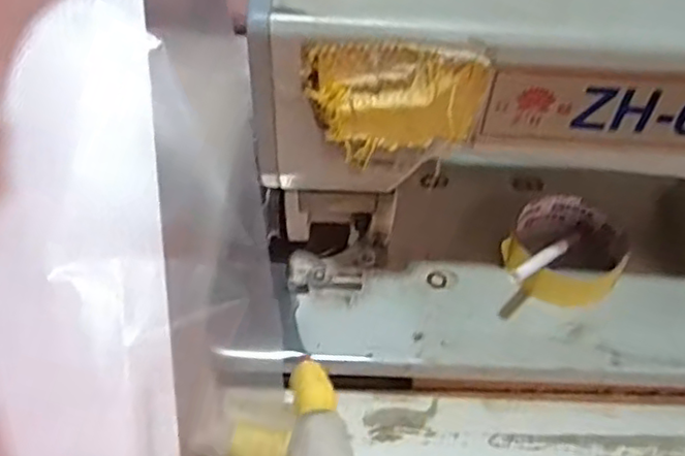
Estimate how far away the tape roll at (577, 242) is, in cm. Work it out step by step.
Edges: (501, 255), (628, 255)
Real span: about 9.1 cm
Span in pixels = 628 - 501 = 127 px
Focal length: about 670 px
Depth = focal length * real span / span in pixels = 670 * 9.1 / 127 = 48.0 cm
